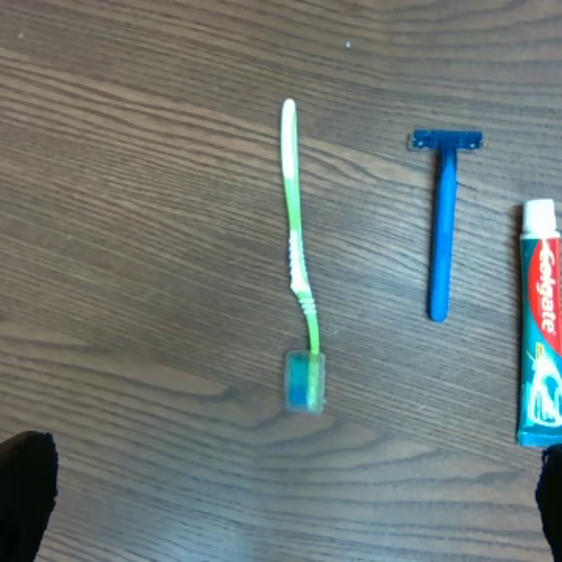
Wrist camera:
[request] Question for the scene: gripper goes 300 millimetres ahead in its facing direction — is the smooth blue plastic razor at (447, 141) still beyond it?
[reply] No.
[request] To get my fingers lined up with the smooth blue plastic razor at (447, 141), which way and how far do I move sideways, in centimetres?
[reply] Right: 9.0 centimetres.
